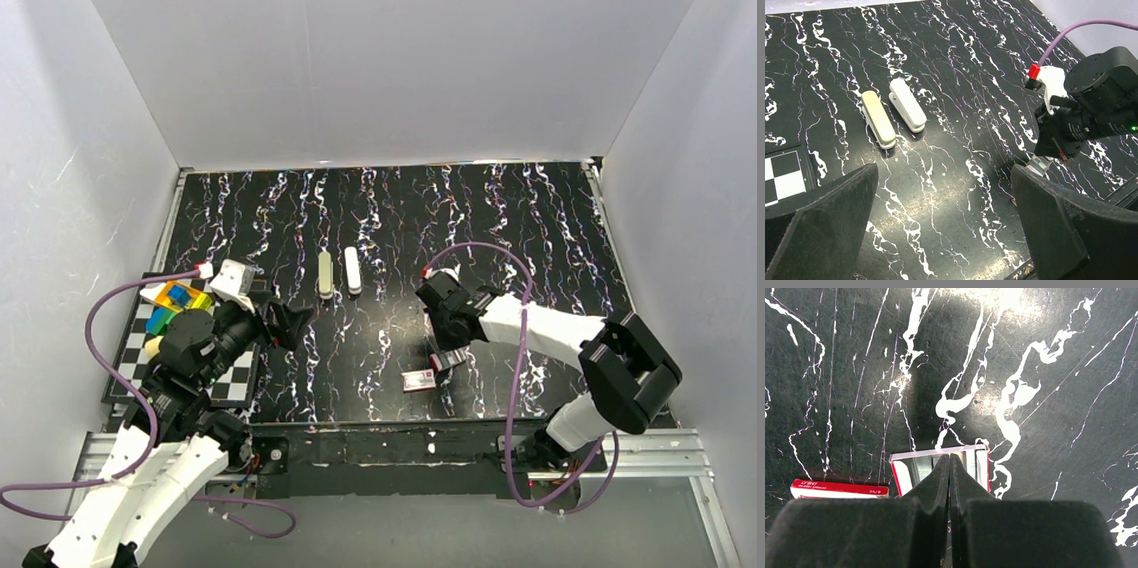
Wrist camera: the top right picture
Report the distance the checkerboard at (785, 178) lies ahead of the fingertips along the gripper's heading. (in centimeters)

Around 9.3 centimeters to go.

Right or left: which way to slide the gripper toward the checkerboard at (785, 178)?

I'm going with left.

